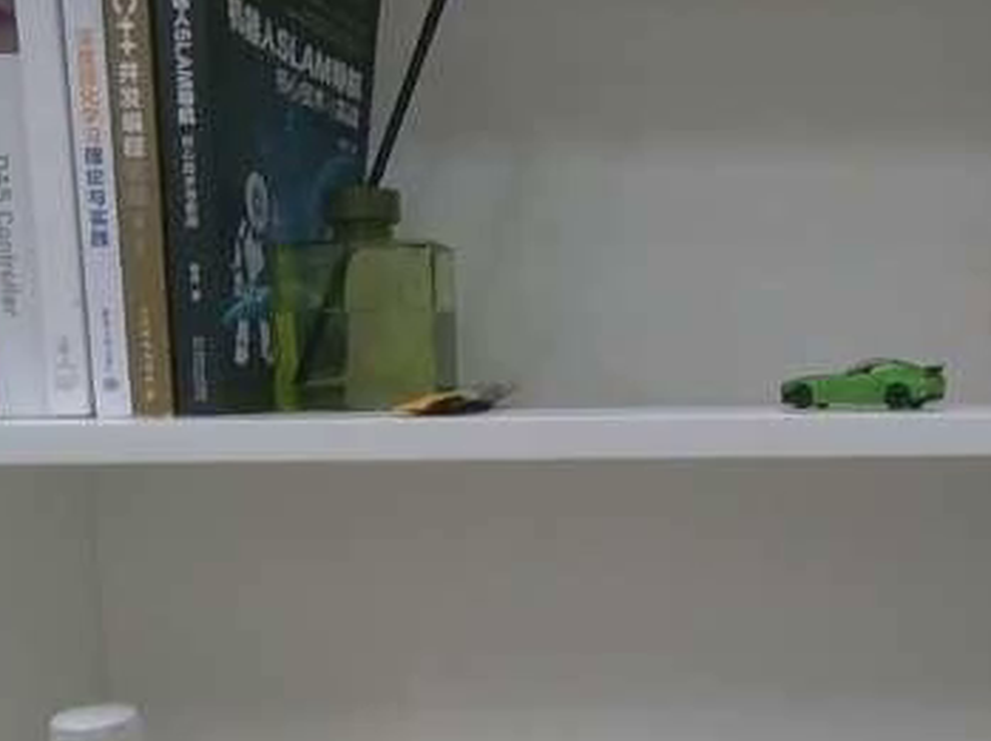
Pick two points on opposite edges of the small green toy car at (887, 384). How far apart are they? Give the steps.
Actual size ~ 7.9 cm
Opposite edges: (785, 384), (944, 384)
Size in pixels = 944 - 785 = 159 px
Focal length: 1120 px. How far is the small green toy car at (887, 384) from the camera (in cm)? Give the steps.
Distance = focal length * actual size / size in pixels = 1120 * 7.9 / 159 = 55.6 cm
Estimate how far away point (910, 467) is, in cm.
72.6
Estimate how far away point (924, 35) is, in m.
0.69
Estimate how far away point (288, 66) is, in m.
0.59
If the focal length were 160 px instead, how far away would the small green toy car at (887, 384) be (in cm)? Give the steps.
Distance = focal length * actual size / size in pixels = 160 * 7.9 / 159 = 7.9 cm
